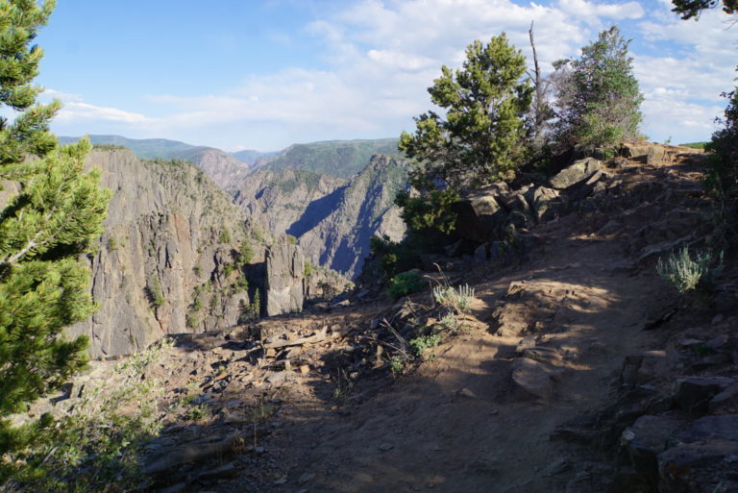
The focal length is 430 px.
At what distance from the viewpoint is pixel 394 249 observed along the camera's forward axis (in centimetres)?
2100

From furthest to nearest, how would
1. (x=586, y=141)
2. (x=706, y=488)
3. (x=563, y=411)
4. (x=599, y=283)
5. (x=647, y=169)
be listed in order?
(x=586, y=141), (x=647, y=169), (x=599, y=283), (x=563, y=411), (x=706, y=488)

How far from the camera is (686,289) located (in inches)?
260

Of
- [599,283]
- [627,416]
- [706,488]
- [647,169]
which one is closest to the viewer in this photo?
[706,488]

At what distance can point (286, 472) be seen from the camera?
19.5ft

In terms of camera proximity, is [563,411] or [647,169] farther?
[647,169]

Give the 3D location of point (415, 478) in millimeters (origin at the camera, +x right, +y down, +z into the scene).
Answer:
(541, 2690, 5039)

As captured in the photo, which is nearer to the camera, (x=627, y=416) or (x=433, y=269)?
(x=627, y=416)

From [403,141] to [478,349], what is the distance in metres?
14.6

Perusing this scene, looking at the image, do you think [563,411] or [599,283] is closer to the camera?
[563,411]

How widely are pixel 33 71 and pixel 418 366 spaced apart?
766 centimetres

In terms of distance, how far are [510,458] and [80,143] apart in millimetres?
7037

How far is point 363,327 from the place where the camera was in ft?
36.8

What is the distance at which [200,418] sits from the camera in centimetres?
799

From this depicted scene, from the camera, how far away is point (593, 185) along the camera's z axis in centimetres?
1490

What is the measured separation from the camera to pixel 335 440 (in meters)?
6.50

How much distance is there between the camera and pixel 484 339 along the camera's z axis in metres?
7.85

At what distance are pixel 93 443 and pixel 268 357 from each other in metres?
4.97

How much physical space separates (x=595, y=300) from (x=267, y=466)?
6.41 metres

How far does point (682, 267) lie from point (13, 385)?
376 inches

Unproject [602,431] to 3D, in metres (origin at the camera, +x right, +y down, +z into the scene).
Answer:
(2.47, 1.95, 4.59)

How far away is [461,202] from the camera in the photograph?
1736 cm

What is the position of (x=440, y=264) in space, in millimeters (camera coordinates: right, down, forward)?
(2664, 679, 16141)
